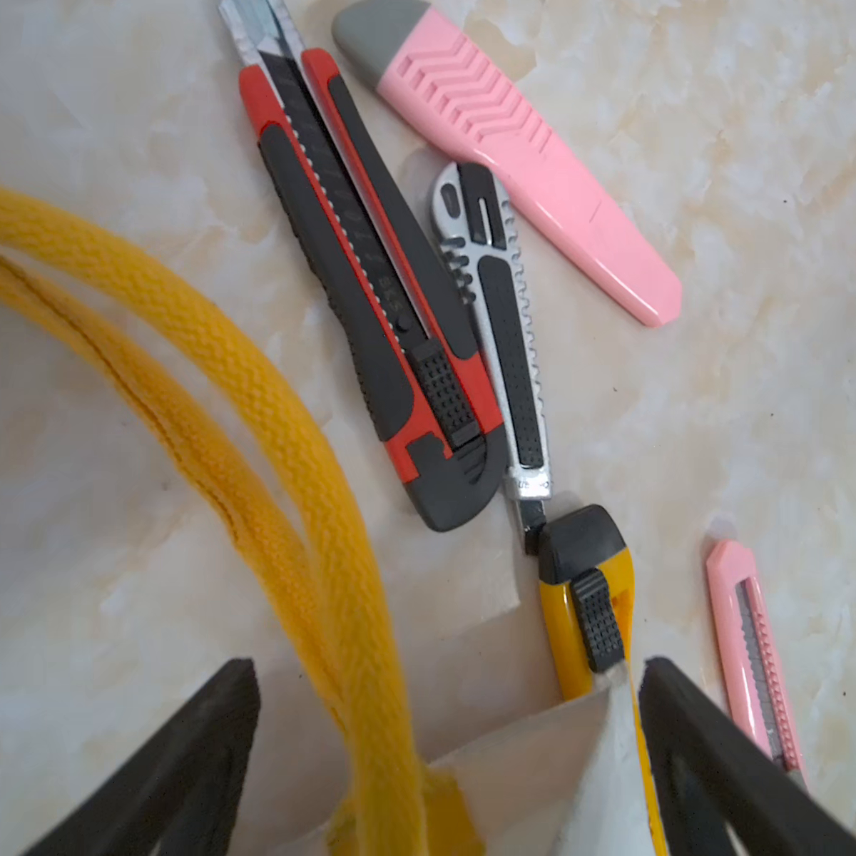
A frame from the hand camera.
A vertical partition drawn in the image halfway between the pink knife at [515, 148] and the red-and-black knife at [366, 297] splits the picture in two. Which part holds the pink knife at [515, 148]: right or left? right
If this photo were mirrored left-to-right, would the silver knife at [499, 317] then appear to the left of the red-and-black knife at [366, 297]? yes
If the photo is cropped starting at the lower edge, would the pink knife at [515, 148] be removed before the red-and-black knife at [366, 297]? no
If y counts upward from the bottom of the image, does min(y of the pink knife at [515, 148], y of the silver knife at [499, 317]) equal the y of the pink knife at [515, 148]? no
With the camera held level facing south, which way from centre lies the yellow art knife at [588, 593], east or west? west
